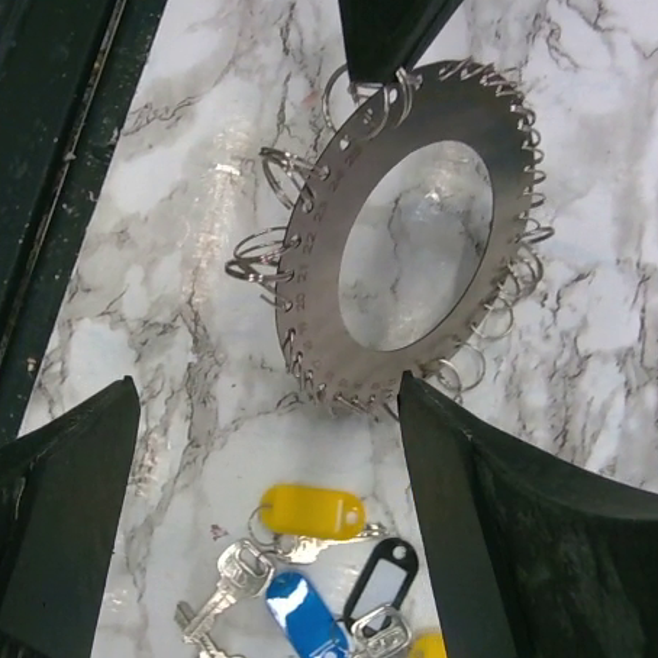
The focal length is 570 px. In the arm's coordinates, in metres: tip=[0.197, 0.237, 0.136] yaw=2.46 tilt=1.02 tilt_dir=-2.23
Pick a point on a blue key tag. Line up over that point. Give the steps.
Blue key tag: at (296, 605)
Spot straight below the gripper: (284, 396)
Offset right in the image ≈ 0.005 m
Offset up in the image ≈ -0.094 m
Image right, in the arm's axes = (cos(yaw), sin(yaw)) = (cos(2.46), sin(2.46)) = (-0.777, 0.630)
Image up, in the arm's axes = (-sin(yaw), cos(yaw)) = (-0.630, -0.777)
Move = offset right · image right + offset up · image up = 0.005 · (-0.777, 0.630) + (-0.094) · (-0.630, -0.777) = (0.055, 0.076) m
Goal = tip + move = (0.197, 0.237) + (0.055, 0.076) = (0.252, 0.313) m
Distance to move = √(0.055² + 0.076²) = 0.094 m
Already lined up (within 0.02 m)? 0.094 ≥ 0.02, so no
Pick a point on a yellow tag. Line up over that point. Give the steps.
Yellow tag: at (306, 510)
Spot straight below the gripper: (284, 396)
Offset right in the image ≈ 0.010 m
Offset up in the image ≈ -0.052 m
Image right, in the arm's axes = (cos(yaw), sin(yaw)) = (cos(2.46), sin(2.46)) = (-0.777, 0.630)
Image up, in the arm's axes = (-sin(yaw), cos(yaw)) = (-0.630, -0.777)
Move = offset right · image right + offset up · image up = 0.010 · (-0.777, 0.630) + (-0.052) · (-0.630, -0.777) = (0.025, 0.047) m
Goal = tip + move = (0.197, 0.237) + (0.025, 0.047) = (0.222, 0.284) m
Distance to move = √(0.025² + 0.047²) = 0.053 m
Already lined up (within 0.02 m)? 0.053 ≥ 0.02, so no
